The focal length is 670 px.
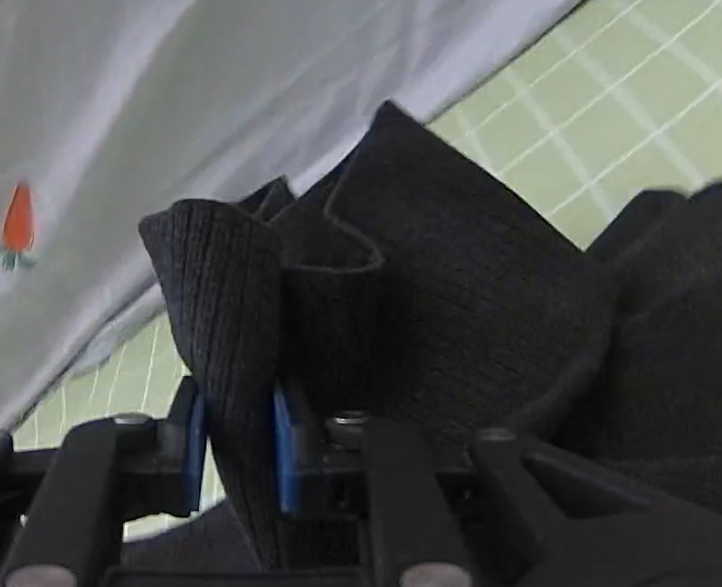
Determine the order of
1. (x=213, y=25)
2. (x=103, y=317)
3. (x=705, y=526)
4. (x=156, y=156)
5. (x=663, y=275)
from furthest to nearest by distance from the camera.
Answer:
(x=103, y=317), (x=156, y=156), (x=213, y=25), (x=663, y=275), (x=705, y=526)

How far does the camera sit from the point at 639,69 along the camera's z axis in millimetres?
297

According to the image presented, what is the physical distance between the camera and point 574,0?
0.355 metres

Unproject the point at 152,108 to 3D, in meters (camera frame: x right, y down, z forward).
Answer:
(-0.135, -0.121, 0.414)

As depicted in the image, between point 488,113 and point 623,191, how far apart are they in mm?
121

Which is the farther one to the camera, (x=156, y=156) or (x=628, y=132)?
(x=156, y=156)

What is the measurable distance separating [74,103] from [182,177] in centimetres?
9.1

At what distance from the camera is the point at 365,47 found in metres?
0.410

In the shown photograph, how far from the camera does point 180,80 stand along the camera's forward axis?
40.6 centimetres

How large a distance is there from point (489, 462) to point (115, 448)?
5.0cm

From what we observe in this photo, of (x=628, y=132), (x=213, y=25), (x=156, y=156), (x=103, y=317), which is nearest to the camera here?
(x=628, y=132)

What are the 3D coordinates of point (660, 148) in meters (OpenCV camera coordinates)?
(0.130, -0.057, 0.264)

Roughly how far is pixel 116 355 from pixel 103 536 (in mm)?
468

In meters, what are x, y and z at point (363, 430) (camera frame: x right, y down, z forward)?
(0.001, 0.020, 0.099)

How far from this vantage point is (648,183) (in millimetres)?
259

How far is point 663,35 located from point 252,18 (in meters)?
0.243

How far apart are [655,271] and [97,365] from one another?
1.424 feet

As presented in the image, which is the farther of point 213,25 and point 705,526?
point 213,25

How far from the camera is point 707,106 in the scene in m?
0.255

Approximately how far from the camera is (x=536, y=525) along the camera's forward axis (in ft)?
0.232

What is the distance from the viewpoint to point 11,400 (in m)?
0.555

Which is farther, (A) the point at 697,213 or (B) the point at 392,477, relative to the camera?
(A) the point at 697,213

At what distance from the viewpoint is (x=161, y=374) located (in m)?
0.441
